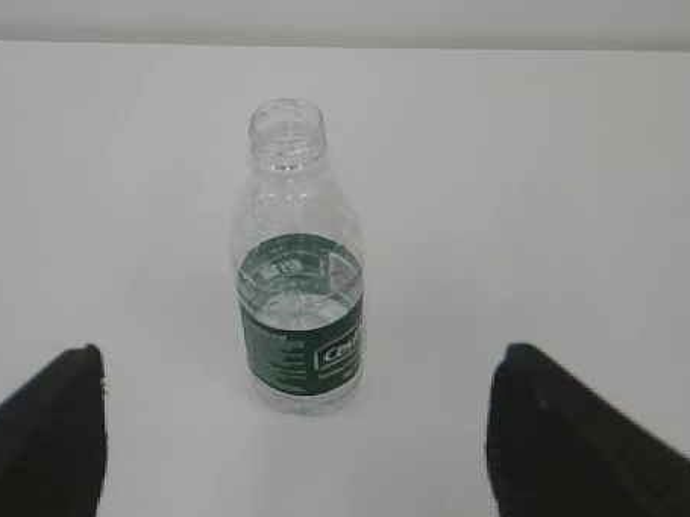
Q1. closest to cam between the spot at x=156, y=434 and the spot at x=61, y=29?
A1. the spot at x=156, y=434

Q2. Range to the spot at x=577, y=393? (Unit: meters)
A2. roughly 0.099 m

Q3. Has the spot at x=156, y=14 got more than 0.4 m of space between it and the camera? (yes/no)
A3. yes

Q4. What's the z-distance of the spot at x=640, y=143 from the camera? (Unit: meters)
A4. roughly 0.509 m

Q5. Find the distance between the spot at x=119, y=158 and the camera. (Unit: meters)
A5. roughly 0.518 m

